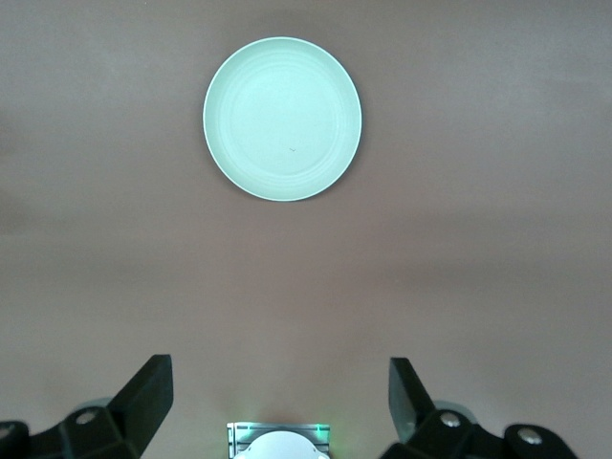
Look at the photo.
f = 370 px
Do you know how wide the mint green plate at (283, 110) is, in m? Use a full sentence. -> The mint green plate at (283, 110) is roughly 0.227 m across.
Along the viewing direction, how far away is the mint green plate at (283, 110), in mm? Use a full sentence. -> The range from the camera to the mint green plate at (283, 110) is 544 mm.
